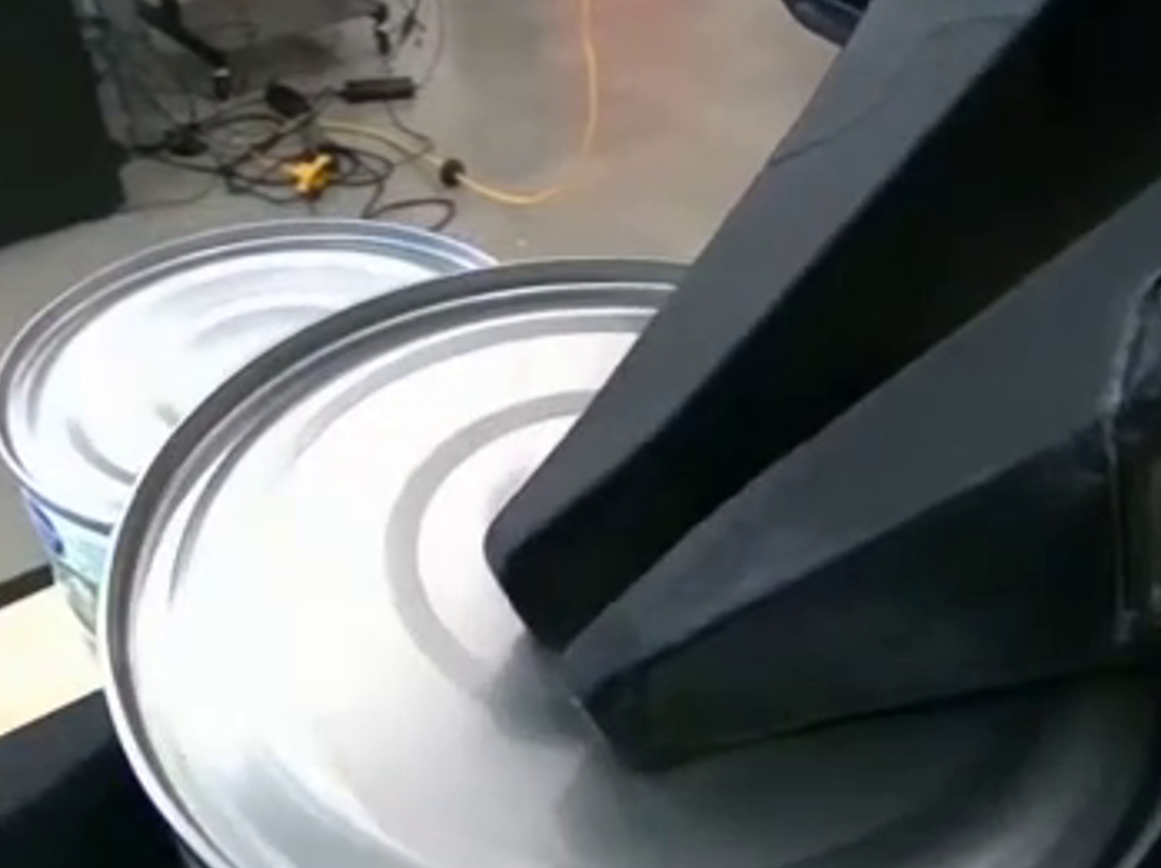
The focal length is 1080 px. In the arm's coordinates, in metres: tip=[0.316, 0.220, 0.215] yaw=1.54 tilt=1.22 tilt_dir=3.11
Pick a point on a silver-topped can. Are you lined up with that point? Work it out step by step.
Silver-topped can: at (128, 347)
Spot straight below the gripper: (619, 707)
Offset right in the picture ≈ -0.070 m
Offset up in the picture ≈ 0.070 m
Picture right, in the arm's axes = (cos(yaw), sin(yaw)) = (cos(1.54), sin(1.54)) = (0.031, 1.000)
Picture up, in the arm's axes = (-sin(yaw), cos(yaw)) = (-1.000, 0.031)
Move = offset right × picture right + offset up × picture up = -0.070 × (0.031, 1.000) + 0.070 × (-1.000, 0.031) = (-0.072, -0.068) m
Goal = tip + move = (0.316, 0.220) + (-0.072, -0.068) = (0.244, 0.152) m
Distance to move = √((-0.072)² + (-0.068)²) = 0.099 m
Lined up (within 0.02 m)? 0.099 ≥ 0.02, so no
